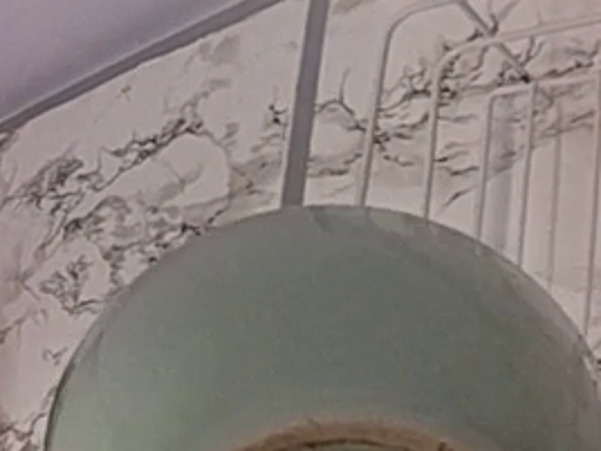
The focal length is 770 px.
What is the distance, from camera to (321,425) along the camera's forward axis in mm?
92

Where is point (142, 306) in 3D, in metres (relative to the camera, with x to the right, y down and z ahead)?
(-0.026, 0.013, 0.125)

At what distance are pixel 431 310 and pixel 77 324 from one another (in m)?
0.45

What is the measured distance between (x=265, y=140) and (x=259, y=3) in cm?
9.9

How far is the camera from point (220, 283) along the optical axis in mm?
119

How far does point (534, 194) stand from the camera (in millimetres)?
310

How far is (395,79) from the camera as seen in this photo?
0.38 metres

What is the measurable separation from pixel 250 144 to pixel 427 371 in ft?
1.15

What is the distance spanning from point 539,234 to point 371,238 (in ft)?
0.66

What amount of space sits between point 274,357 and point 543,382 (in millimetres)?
40

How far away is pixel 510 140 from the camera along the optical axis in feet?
1.07

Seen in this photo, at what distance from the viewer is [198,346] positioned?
110mm

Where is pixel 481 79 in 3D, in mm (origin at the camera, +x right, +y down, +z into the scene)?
(83, -66, 343)

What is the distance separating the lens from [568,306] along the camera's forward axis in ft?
0.95

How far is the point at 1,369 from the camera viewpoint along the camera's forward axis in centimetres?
58.8

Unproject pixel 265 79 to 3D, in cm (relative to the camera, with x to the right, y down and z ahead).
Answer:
(-2.1, -8.5, 44.9)

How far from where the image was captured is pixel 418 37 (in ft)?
1.23
